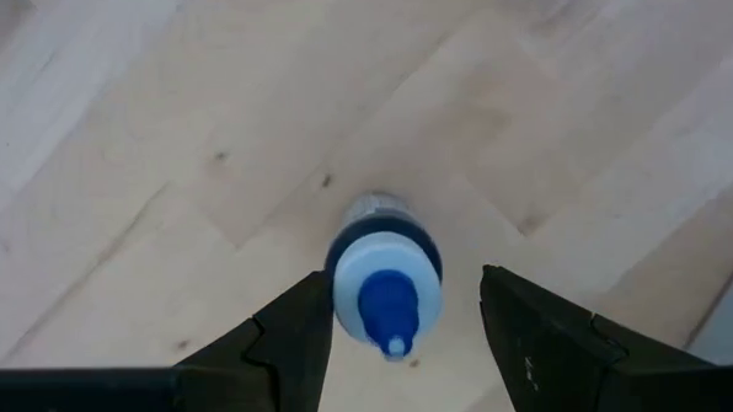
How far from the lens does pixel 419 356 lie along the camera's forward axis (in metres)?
0.202

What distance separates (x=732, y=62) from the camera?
0.593 feet

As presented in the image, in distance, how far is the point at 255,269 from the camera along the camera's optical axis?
19.7cm

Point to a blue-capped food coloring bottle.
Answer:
(384, 278)

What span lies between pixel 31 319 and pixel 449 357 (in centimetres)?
21.4

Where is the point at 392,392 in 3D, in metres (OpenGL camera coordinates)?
(0.014, -0.097, -0.205)

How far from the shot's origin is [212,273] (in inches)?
7.77

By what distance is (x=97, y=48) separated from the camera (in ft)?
0.599

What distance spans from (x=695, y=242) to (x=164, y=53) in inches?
10.61

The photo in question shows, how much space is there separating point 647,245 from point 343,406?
0.173 m

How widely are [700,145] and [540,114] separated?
0.078 m

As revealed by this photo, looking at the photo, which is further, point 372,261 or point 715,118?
point 715,118

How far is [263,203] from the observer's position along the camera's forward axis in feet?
0.630

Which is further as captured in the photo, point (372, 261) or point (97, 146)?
point (97, 146)

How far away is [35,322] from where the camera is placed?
0.201 m

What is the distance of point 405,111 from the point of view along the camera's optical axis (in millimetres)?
186

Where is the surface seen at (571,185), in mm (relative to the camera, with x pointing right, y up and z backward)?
(98, 10, -189)
